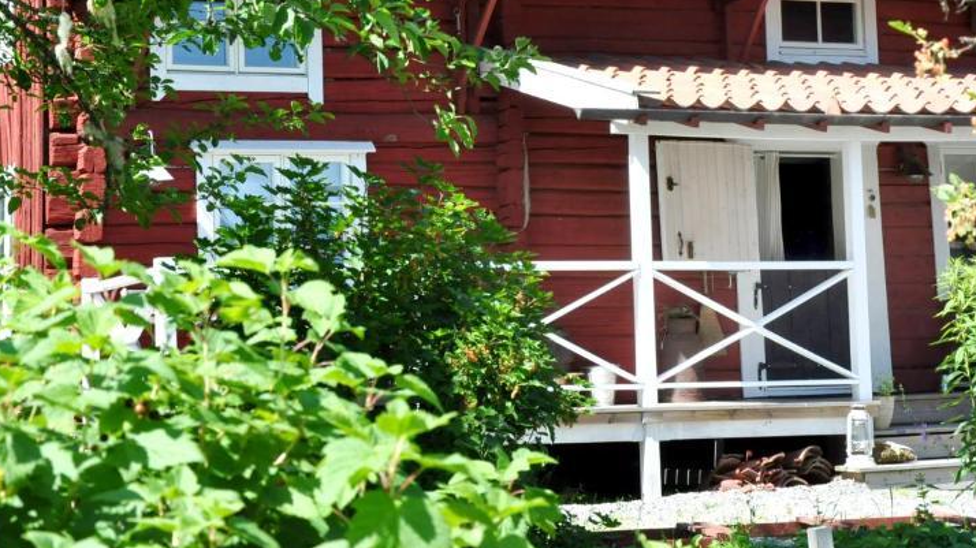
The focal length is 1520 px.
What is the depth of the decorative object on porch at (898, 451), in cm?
1203.1
